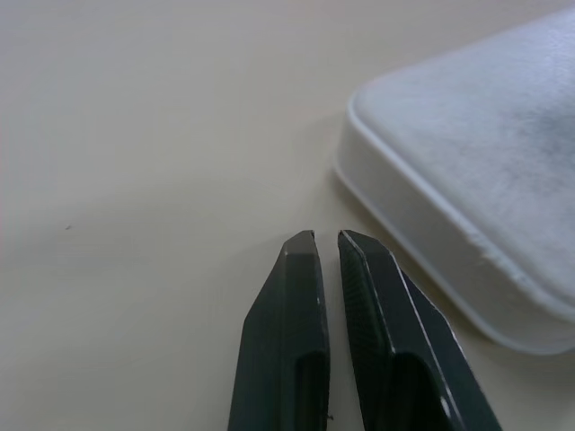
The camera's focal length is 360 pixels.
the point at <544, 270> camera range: 0.069 m
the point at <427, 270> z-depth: 0.094 m
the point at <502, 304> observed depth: 0.078 m
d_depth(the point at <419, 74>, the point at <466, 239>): 0.031 m
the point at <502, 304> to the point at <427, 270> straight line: 0.020 m
